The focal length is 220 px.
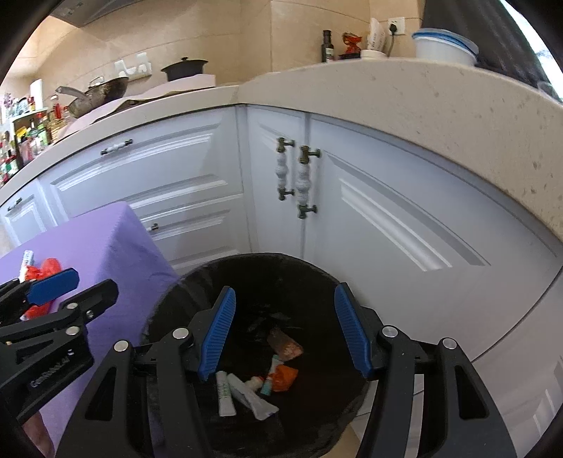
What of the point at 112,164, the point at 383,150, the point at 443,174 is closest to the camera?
the point at 443,174

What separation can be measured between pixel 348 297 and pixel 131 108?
0.693m

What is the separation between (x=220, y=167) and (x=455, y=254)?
68.1cm

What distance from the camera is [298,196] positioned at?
32.1cm

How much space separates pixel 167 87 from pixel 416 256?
82.0cm

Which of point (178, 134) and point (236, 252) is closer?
point (178, 134)

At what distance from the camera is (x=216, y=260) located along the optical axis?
299 mm

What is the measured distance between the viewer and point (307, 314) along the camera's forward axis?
0.325m

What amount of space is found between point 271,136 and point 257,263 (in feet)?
0.959

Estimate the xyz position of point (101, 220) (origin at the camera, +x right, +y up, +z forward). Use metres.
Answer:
(-0.316, 0.029, 0.274)

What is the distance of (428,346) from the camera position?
2.71 inches

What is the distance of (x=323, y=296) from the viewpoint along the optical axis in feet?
0.954

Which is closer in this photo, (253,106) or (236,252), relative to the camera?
(253,106)

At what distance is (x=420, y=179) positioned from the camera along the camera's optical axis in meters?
0.148

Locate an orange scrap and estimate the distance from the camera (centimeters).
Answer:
(285,377), 30.6 centimeters

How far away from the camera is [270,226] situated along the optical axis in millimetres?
635

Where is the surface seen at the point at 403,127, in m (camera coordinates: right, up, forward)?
(0.081, 0.075, 0.118)

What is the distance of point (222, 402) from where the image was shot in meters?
0.246
